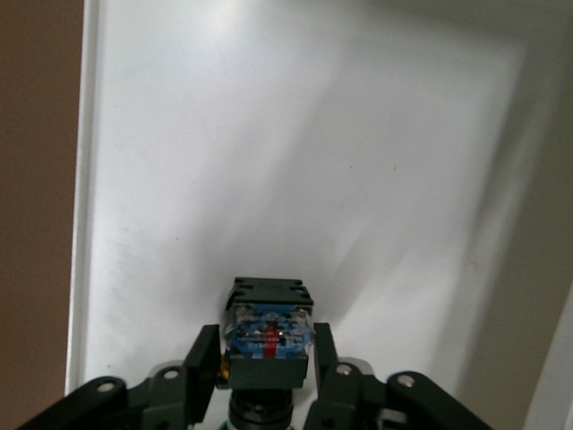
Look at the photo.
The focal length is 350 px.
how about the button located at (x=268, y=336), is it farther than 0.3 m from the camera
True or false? False.
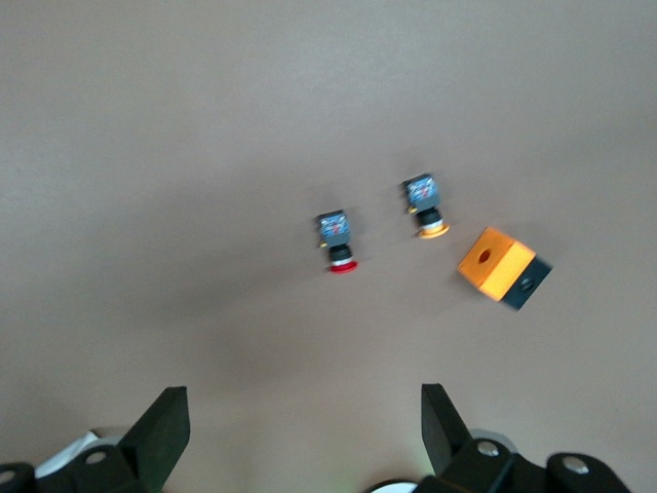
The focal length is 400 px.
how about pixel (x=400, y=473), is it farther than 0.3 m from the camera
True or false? True.
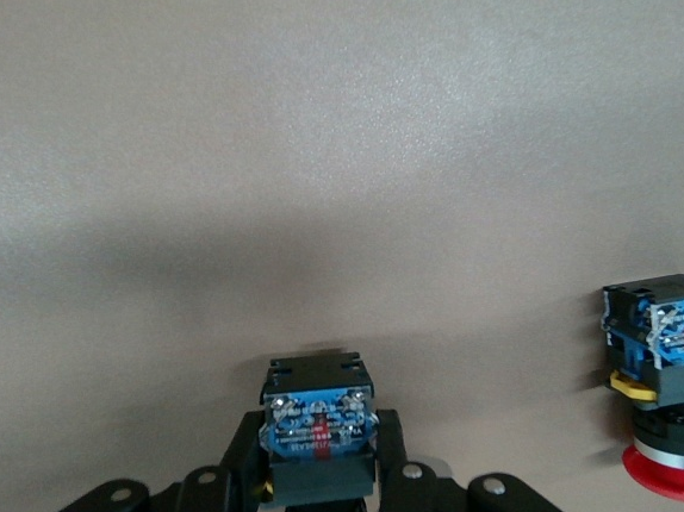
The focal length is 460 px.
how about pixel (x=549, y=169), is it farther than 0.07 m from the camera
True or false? True.
